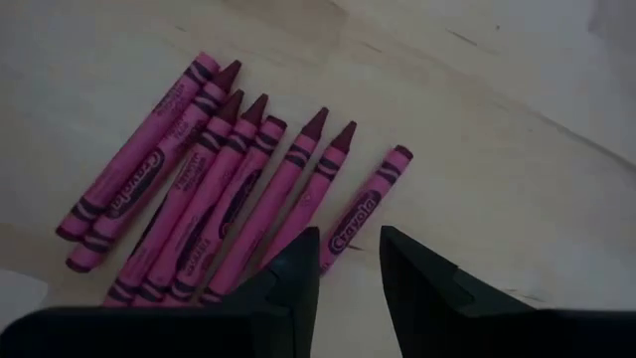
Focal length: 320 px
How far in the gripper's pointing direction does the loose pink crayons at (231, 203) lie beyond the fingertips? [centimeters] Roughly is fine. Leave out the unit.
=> 1
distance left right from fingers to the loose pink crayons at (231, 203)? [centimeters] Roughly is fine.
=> left by 4
